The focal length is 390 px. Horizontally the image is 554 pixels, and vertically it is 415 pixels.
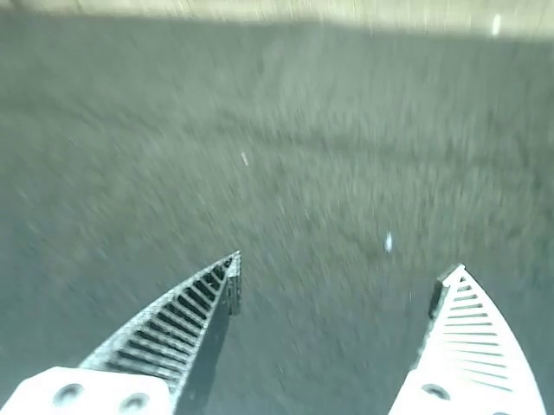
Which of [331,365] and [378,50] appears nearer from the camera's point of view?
[331,365]

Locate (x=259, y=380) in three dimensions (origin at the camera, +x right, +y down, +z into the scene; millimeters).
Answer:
(-5, 85, 188)

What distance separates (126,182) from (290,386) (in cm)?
15.4

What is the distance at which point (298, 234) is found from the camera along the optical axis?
0.216 meters

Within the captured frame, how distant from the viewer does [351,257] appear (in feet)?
0.677

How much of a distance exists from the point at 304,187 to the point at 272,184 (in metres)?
0.019

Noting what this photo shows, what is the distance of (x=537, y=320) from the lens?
18.0 centimetres

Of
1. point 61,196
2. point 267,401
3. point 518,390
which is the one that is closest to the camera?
point 518,390

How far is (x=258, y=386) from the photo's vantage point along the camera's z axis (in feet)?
0.612

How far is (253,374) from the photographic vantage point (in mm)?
188

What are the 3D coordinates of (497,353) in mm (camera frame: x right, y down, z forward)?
(51, 34, 88)

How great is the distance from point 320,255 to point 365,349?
0.166ft

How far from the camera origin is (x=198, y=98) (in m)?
0.267

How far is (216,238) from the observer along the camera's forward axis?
0.733ft

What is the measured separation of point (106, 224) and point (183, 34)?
15.2cm

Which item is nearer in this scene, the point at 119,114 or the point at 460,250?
the point at 460,250

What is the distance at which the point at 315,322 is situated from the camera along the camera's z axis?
196 millimetres

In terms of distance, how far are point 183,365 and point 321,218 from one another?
0.143 m

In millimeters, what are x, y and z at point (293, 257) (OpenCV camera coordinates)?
(13, 30, 211)

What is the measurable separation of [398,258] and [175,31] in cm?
22.7

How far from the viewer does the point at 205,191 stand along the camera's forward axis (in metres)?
0.237

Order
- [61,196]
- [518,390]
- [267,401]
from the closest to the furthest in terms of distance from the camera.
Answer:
[518,390]
[267,401]
[61,196]

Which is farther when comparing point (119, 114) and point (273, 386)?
point (119, 114)
